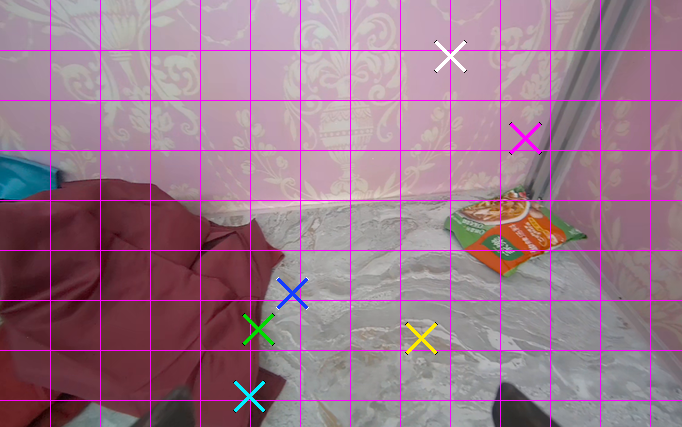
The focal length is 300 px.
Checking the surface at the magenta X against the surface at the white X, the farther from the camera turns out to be the surface at the magenta X.
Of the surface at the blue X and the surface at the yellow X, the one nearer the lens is the surface at the yellow X.
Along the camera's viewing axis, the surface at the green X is 331 mm out.
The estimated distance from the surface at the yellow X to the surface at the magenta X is 355 mm.
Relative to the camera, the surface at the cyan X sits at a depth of 247 mm.
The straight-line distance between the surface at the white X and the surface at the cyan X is 433 mm.
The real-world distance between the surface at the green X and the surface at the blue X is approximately 60 mm.
